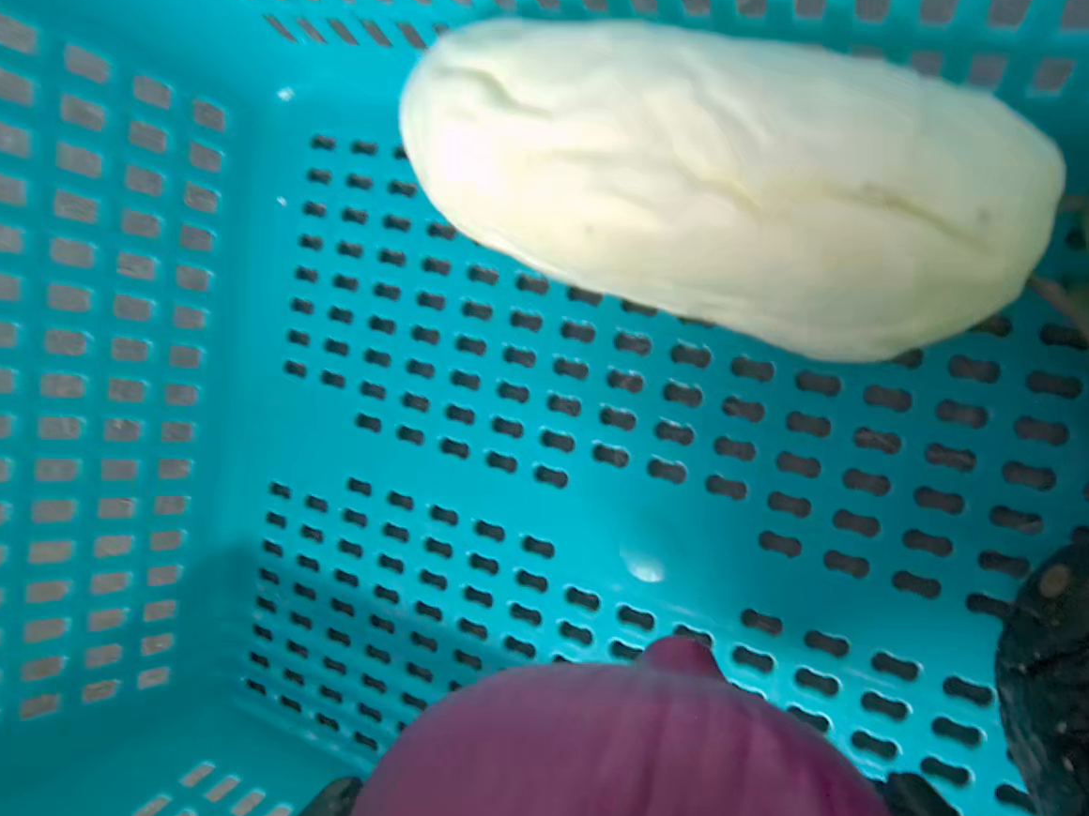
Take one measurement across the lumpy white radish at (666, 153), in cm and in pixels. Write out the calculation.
Real span ~ 12.1 cm
Edge pixels: (410, 75), (1036, 267)
Span in pixels = sqrt((1036 - 410)**2 + (267 - 75)**2) = 655 px
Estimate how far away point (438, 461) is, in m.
0.178
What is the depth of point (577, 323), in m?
0.163
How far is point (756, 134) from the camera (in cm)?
9.7
